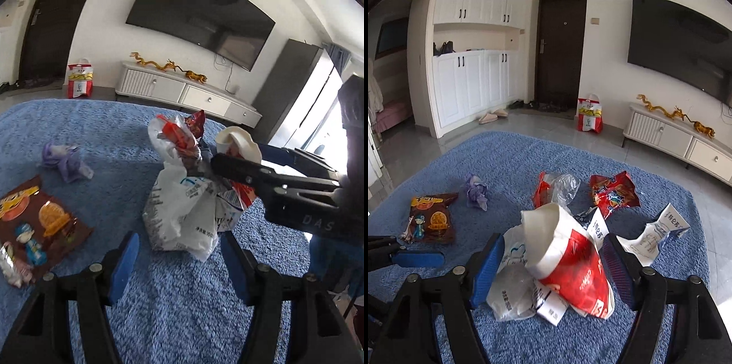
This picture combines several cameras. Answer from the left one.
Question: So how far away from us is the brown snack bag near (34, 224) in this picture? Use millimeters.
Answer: about 110 millimetres

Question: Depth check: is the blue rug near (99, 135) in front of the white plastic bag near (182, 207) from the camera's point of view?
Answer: no

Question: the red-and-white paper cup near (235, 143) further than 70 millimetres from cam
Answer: yes

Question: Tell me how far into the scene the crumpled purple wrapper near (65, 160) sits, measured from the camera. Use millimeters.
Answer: about 171 millimetres

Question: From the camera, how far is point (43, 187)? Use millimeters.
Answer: about 163 millimetres

